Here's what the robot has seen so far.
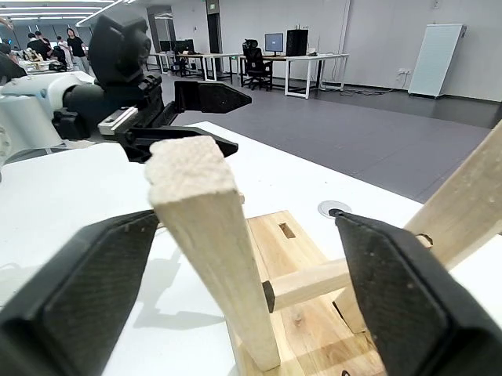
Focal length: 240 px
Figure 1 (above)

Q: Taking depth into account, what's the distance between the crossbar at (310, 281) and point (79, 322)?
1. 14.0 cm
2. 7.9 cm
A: 1
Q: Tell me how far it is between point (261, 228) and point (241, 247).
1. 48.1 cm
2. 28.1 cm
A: 2
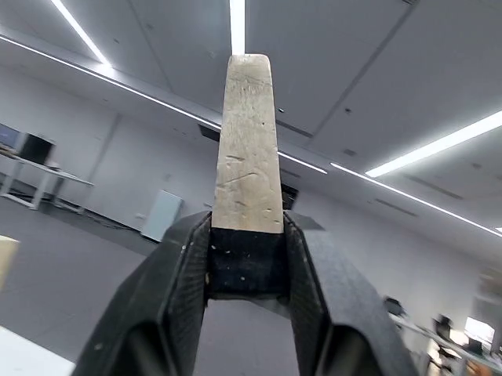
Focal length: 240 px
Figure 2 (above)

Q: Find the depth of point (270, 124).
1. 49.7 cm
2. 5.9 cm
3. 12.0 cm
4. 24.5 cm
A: 3
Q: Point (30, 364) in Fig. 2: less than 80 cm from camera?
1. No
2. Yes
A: 2
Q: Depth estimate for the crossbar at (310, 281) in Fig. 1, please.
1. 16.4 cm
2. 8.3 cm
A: 1
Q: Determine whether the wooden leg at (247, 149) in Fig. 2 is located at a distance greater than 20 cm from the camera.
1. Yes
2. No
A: 2
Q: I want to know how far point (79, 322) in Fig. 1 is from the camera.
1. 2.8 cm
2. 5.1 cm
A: 2
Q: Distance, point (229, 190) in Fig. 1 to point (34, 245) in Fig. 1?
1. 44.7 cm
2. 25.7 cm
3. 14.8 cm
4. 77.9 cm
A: 1
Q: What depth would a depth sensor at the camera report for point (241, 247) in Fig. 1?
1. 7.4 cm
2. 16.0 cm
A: 1
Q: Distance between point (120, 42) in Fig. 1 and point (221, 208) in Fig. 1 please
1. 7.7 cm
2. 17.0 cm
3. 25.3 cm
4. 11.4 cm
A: 2
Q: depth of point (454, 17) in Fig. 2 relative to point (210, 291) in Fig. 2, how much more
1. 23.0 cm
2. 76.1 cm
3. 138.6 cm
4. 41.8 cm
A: 3
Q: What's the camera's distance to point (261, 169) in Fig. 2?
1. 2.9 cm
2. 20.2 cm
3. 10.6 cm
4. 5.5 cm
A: 3
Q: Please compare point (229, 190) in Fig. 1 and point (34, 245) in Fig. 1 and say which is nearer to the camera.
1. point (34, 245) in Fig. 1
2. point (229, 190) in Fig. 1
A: 2
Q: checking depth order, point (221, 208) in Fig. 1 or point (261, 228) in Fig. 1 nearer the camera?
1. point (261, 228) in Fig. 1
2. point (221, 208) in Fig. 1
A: 2
